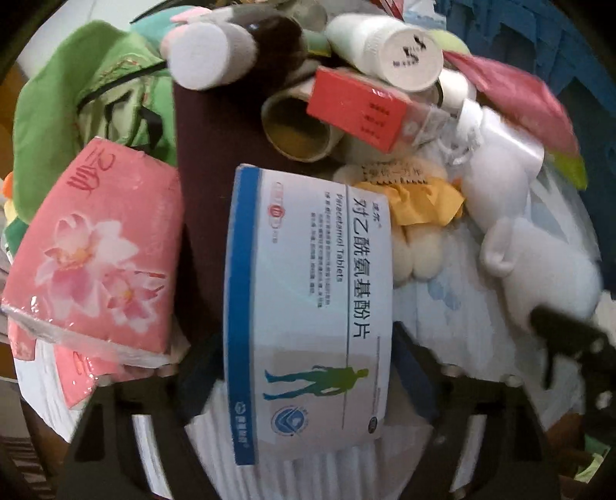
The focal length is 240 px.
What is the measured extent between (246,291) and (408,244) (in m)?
0.085

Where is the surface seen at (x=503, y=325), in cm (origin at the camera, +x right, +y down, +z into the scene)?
(13.4, 4.5, 11.6)

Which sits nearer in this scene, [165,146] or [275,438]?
[275,438]

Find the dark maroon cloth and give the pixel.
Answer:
(200,154)

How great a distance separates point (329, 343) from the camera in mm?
86

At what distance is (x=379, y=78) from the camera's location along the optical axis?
91 millimetres

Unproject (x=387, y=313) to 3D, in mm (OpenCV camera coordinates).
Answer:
(35, 23, 97)

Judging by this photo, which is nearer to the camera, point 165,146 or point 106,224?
point 106,224

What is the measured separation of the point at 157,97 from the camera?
0.096 metres

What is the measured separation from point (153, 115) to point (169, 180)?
0.045 metres

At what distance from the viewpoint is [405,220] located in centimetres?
11.2

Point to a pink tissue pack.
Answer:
(100, 262)

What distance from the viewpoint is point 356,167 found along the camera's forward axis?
0.124m

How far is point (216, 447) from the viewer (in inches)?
4.06

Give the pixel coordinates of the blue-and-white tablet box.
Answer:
(308,308)

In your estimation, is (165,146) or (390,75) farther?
(165,146)

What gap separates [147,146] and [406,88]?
0.154 m

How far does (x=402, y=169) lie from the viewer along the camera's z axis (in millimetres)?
118

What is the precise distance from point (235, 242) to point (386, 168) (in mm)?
91

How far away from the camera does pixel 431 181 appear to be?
11.5 cm
